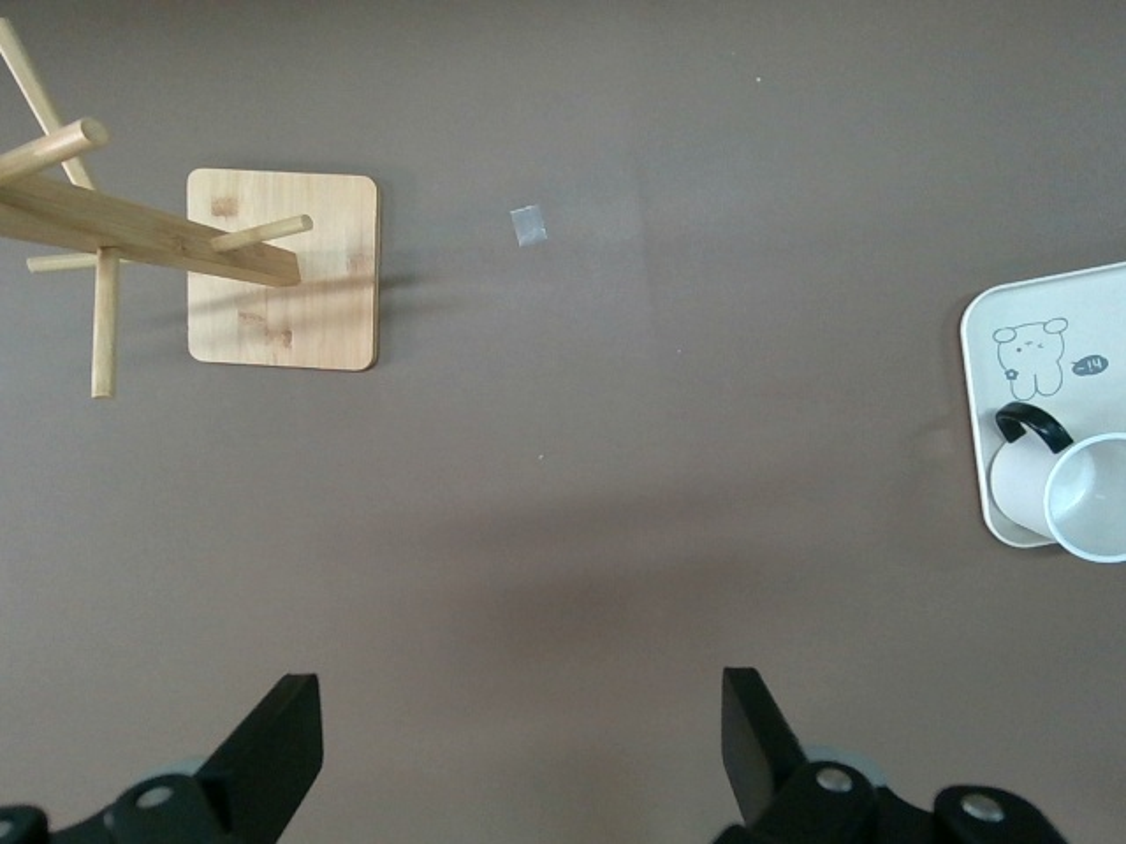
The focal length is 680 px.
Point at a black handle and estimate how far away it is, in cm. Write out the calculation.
Position in the image: (1014, 417)
Endpoints: (995, 417), (1069, 435)
Apparent size = √((1069 - 995)² + (435 - 417)²) = 76 px
Physical size ≈ 5.6 cm
Depth = focal length · physical size / apparent size = 680 · 5.6 / 76 = 50.1 cm
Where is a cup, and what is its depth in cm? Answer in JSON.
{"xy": [1084, 475], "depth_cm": 56.1}
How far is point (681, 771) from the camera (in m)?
0.606
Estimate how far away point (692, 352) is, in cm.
56.6
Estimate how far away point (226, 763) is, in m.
0.115
